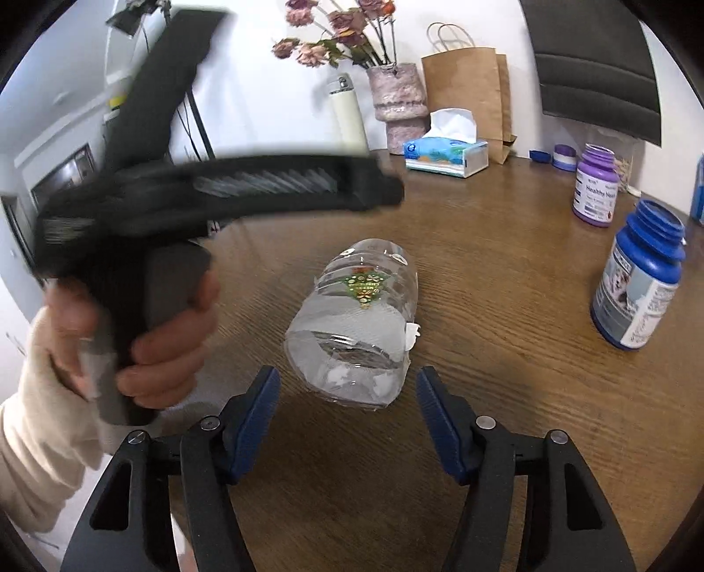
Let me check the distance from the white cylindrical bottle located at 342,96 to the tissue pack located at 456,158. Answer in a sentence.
The real-world distance between the white cylindrical bottle located at 342,96 and the tissue pack located at 456,158 is approximately 31.7cm.

